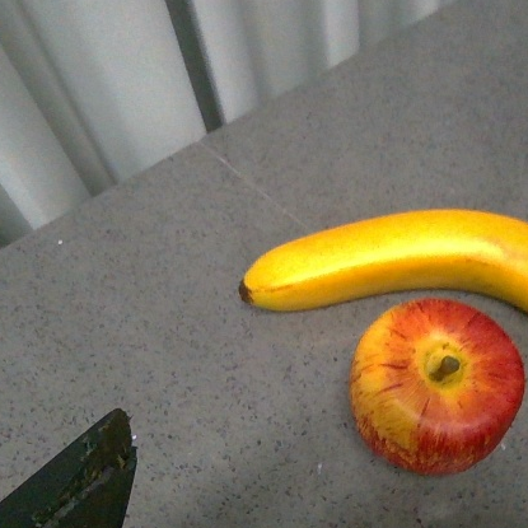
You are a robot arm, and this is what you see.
The axial distance from the jaws to the apple is 7.8 cm.
With respect to the fingers, the apple is located on the right.
The side-to-side move that centers the gripper on the banana at 500,256 is 9.7 cm to the right.
The gripper's remaining advance to be level with the banana at 500,256 is 15.3 cm.
